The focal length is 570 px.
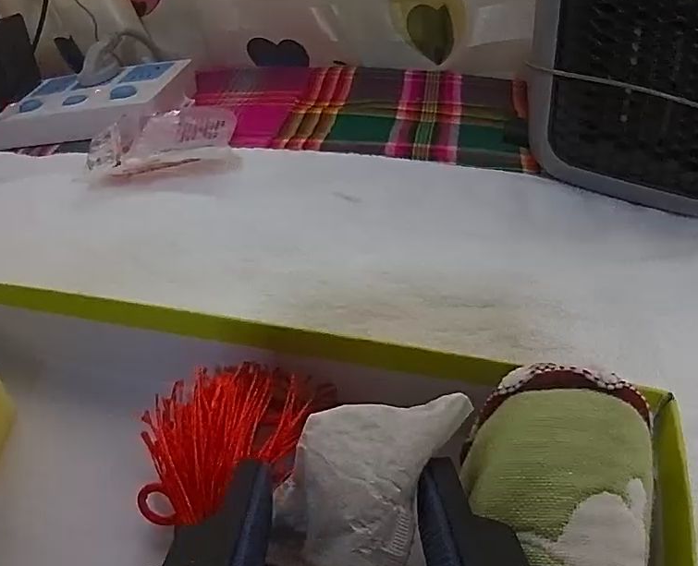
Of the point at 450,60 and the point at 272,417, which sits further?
the point at 450,60

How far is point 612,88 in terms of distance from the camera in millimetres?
232

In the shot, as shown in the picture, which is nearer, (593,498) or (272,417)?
(593,498)

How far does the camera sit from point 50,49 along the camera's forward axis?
398 millimetres

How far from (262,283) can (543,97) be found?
0.522 ft

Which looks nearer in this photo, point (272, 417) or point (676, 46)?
point (272, 417)

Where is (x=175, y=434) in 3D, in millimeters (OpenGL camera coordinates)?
(-46, -40, -142)

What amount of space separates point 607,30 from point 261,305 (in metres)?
0.192

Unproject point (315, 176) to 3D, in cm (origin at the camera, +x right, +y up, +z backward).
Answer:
(-1.6, 5.3, -27.9)

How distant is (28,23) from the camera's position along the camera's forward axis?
37.0cm

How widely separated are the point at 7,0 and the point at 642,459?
0.488 meters

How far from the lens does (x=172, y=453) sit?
139 millimetres

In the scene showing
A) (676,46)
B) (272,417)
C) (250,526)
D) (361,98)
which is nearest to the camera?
(250,526)

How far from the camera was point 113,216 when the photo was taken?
257 mm

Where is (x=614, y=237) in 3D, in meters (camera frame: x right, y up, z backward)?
(0.119, 0.022, -0.236)

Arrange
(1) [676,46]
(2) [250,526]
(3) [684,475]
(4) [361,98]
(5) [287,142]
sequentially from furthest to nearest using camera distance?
(4) [361,98] > (5) [287,142] > (1) [676,46] > (3) [684,475] > (2) [250,526]

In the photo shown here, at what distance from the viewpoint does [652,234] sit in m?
0.238

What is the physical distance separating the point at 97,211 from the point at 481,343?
0.192m

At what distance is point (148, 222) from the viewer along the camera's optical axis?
252 mm

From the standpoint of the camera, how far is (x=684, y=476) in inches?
4.38

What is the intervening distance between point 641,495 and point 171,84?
1.178ft

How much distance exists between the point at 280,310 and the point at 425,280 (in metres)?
0.057

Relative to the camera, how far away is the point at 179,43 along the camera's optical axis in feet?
1.364
